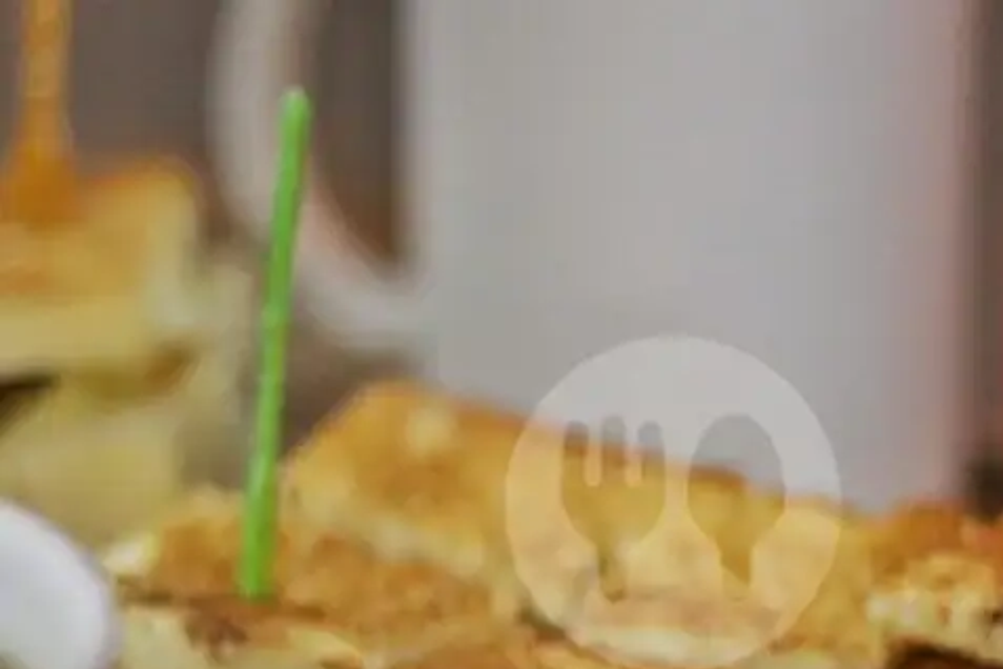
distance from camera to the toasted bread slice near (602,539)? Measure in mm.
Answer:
~489 mm
